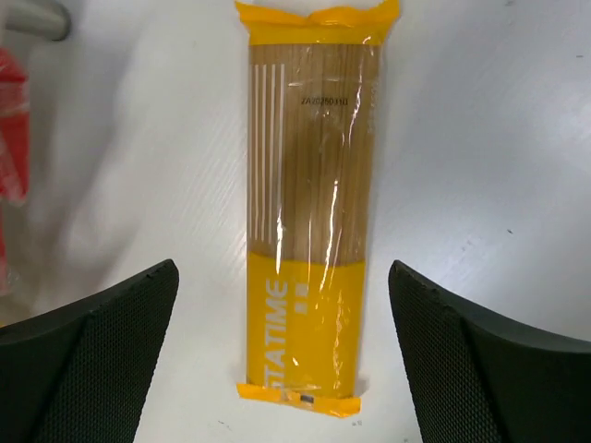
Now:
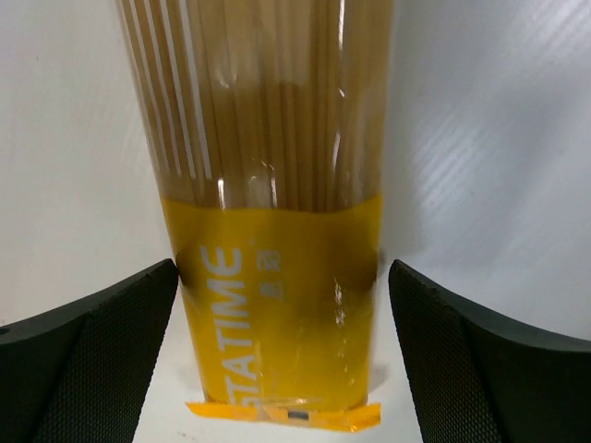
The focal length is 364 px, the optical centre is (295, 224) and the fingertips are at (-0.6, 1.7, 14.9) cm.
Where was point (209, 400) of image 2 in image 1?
[250, 383]
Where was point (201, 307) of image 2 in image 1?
[258, 315]
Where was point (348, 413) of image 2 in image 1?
[339, 401]
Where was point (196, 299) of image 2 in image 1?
[256, 310]
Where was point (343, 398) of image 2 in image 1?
[337, 389]
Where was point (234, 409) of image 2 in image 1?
[266, 390]
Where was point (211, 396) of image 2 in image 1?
[251, 381]
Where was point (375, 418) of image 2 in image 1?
[356, 409]
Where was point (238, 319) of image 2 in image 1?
[279, 325]
